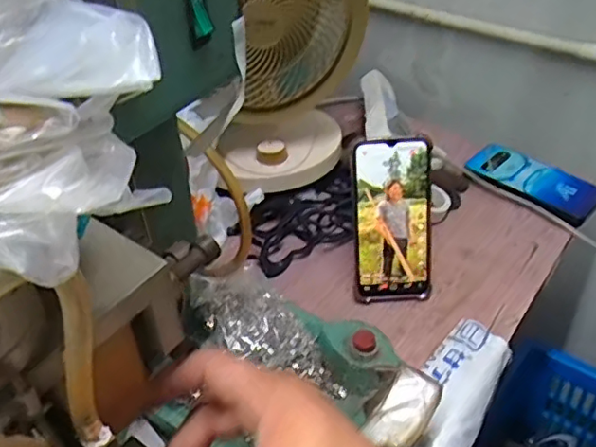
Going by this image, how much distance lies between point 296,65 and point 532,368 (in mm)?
663

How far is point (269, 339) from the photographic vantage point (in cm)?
48.6

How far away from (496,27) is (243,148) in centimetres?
51.2

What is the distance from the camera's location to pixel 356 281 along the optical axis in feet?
2.012

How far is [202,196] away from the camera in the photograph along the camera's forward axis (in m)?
0.623

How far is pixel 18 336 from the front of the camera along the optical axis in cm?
17.6

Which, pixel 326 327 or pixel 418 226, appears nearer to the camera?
pixel 326 327

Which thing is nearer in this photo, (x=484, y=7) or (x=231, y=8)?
(x=231, y=8)

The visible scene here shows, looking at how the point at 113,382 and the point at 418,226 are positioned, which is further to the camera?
the point at 418,226

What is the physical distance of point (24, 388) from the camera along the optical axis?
0.178 m

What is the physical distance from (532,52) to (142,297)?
90.1 cm

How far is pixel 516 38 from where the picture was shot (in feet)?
3.097

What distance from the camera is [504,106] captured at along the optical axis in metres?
1.060

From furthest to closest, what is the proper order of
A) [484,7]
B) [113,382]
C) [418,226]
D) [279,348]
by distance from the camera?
[484,7], [418,226], [279,348], [113,382]

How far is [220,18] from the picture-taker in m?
0.308

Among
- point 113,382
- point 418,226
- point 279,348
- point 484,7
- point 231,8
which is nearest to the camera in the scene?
point 113,382

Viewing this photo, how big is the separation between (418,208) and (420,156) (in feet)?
0.172

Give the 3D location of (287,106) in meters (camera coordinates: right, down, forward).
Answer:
(-0.012, -0.137, 0.684)

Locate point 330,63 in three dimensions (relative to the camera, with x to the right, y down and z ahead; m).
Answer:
(0.036, -0.178, 0.654)

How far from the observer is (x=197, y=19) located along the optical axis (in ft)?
0.954

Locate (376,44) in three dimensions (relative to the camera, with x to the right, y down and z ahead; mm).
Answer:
(145, -330, 1087)

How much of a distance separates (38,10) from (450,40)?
3.292ft

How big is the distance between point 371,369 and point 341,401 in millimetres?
35
